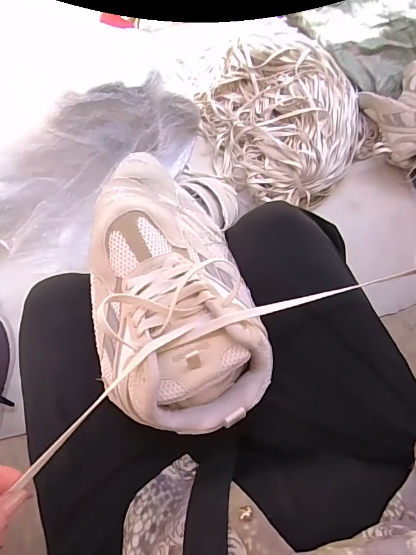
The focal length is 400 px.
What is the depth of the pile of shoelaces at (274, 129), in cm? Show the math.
Edge pixels: (226, 52), (341, 178)
Real size across the line of sight ≈ 35.4 cm
Apparent size = √((341 - 226)² + (178 - 52)²) = 171 px
Depth = focal length × real size / apparent size = 400 × 35.4 / 171 = 82.8 cm
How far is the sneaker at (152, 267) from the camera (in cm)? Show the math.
Edge pixels: (148, 153), (194, 435)
Real size across the line of sight ≈ 26.4 cm
Apparent size = √((194 - 148)² + (435 - 153)²) = 286 px
Depth = focal length × real size / apparent size = 400 × 26.4 / 286 = 36.9 cm
